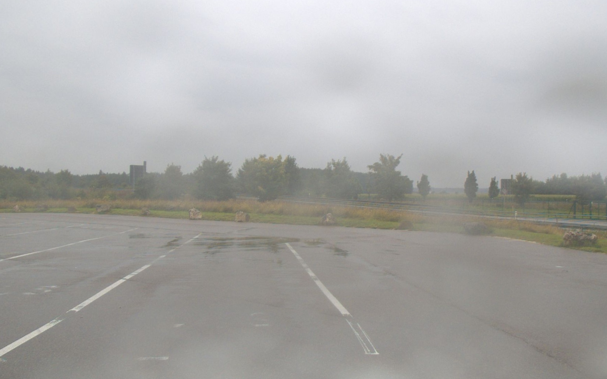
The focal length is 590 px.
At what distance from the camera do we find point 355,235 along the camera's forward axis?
24.6 metres

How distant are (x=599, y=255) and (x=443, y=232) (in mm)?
10394

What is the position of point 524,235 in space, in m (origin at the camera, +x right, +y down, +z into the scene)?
(8.28, 1.66, 22.13)

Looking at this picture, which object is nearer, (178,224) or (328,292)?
(328,292)

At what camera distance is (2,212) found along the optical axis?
57.2 m

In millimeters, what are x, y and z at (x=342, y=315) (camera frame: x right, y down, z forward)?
(503, 1561, 7687)

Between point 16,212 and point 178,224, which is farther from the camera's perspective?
point 16,212

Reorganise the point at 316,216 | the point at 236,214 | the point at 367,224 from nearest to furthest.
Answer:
the point at 367,224 < the point at 316,216 < the point at 236,214

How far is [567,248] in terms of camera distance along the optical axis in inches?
677

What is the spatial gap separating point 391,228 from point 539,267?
16149mm

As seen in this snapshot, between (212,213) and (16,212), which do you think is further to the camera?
(16,212)

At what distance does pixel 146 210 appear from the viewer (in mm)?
42529

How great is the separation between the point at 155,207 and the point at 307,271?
36080mm

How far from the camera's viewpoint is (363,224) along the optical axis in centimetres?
3076

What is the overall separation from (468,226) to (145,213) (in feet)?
83.5

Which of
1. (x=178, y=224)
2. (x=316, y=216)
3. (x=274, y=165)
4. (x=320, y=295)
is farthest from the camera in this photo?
(x=274, y=165)

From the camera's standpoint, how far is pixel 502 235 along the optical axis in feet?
75.4

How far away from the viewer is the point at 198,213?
38.6 m

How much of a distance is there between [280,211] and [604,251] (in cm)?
2388

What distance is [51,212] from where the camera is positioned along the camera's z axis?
51076 millimetres

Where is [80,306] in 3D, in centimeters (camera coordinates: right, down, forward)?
(-309, 155, 829)

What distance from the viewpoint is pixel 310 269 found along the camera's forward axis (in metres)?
13.0

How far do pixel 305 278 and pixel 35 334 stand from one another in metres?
5.67
